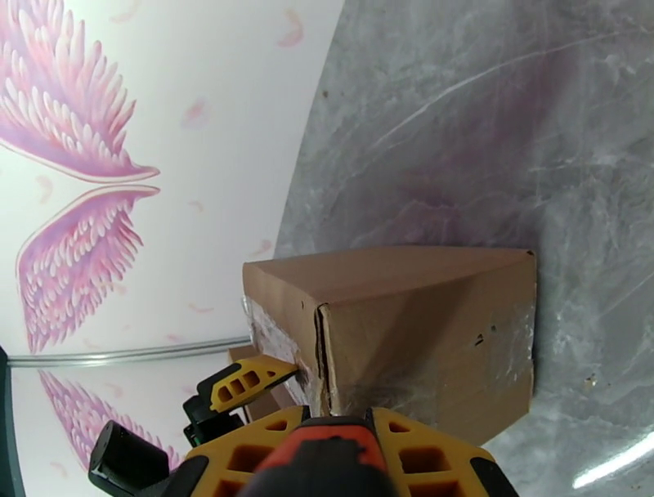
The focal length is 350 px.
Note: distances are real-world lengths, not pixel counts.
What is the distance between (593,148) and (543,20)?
0.112 meters

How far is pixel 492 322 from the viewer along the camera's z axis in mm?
195

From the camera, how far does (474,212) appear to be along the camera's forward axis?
287 mm

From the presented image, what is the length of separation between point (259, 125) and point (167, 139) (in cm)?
16.6

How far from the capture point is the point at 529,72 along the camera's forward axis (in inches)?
8.30

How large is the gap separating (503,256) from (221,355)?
3.187 ft

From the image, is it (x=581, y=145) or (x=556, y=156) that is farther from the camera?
(x=556, y=156)

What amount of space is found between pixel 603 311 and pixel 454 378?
0.119m

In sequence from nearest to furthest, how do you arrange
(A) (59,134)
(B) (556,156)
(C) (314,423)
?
1. (C) (314,423)
2. (B) (556,156)
3. (A) (59,134)

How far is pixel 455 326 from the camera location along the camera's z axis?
181 millimetres

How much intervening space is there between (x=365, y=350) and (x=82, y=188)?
0.619 metres

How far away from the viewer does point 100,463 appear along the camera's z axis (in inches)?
6.72

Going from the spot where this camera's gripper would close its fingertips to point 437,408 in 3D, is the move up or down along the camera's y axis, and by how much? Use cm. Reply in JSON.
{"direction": "down", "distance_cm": 4.0}

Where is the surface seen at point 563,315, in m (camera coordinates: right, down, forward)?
(0.167, 0.049, 0.210)

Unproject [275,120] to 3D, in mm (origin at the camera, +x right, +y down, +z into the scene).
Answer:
(-109, -226, 570)

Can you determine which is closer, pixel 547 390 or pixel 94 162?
pixel 547 390

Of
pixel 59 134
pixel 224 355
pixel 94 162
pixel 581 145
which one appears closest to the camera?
pixel 581 145

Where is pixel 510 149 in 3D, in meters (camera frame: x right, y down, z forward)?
(0.139, -0.080, 0.244)

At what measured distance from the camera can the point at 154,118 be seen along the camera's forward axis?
0.477 m

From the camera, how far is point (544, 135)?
0.213 meters

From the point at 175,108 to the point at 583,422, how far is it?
0.652 m

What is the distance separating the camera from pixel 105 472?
0.171 m

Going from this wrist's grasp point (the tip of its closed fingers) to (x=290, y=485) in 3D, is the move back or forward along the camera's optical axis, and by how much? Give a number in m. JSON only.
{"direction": "back", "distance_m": 0.037}

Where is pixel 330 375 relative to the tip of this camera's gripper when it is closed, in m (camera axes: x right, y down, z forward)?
(-0.006, 0.009, 0.063)

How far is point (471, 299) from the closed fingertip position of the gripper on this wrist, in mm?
123

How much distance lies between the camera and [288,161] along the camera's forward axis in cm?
64.4
